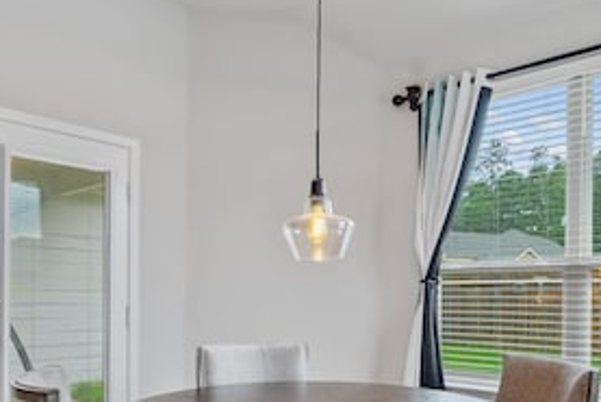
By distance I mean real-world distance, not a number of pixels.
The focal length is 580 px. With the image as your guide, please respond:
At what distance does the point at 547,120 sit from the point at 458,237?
83 centimetres

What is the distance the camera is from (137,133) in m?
3.61

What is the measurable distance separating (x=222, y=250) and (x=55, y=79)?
1326mm

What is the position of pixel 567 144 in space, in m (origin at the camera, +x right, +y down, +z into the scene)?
(1.48, -0.29, 3.25)

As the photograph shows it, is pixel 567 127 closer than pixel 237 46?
Yes

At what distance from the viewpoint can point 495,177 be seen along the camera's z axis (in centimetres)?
354

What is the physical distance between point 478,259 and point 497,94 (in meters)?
0.98

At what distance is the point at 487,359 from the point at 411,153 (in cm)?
141

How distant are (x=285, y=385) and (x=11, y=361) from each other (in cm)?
144

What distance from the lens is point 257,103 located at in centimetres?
393

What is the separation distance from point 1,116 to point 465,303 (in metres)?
2.75

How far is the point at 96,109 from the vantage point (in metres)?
3.43

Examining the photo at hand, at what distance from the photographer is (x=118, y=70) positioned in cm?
357

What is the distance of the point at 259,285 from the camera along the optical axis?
374 cm

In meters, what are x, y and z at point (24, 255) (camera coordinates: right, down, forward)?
(-1.41, 0.30, 3.05)

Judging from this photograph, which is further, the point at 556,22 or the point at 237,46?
the point at 237,46

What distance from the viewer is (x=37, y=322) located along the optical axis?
3.05 m

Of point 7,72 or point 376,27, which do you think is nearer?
point 7,72

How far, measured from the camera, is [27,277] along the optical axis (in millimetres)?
3046

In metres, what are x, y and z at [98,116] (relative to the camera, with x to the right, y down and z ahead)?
(-1.12, -0.44, 3.43)

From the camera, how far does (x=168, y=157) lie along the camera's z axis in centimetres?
375
